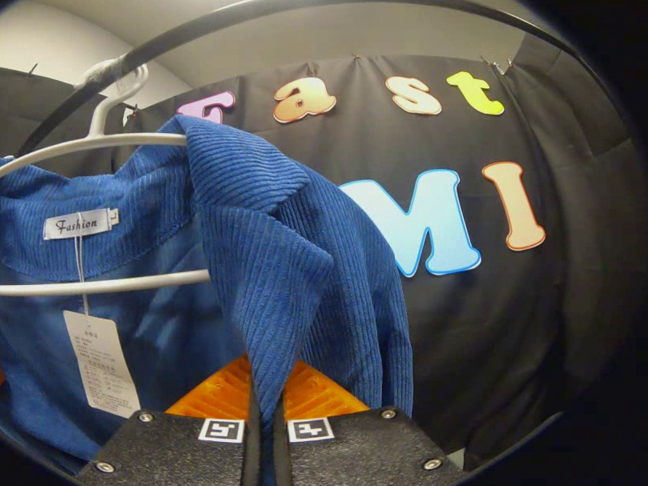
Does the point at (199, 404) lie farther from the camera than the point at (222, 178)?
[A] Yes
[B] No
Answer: B
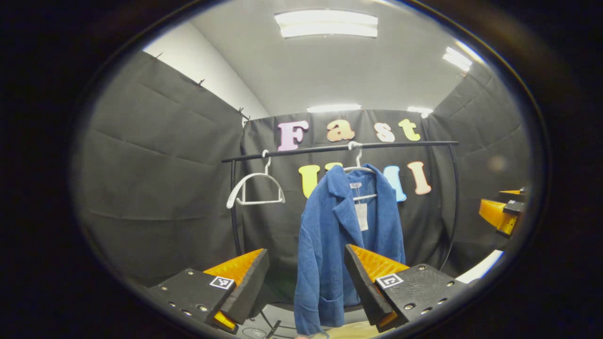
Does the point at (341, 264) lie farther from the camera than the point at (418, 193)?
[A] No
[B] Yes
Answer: A
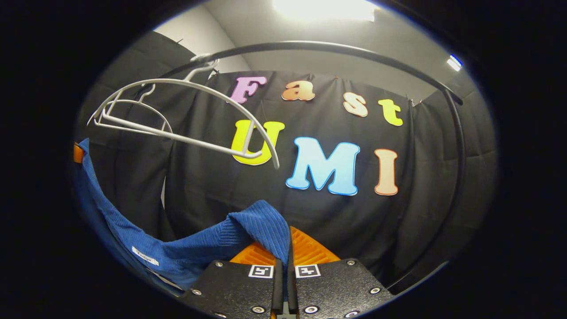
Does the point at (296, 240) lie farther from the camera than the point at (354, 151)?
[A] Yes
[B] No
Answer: B
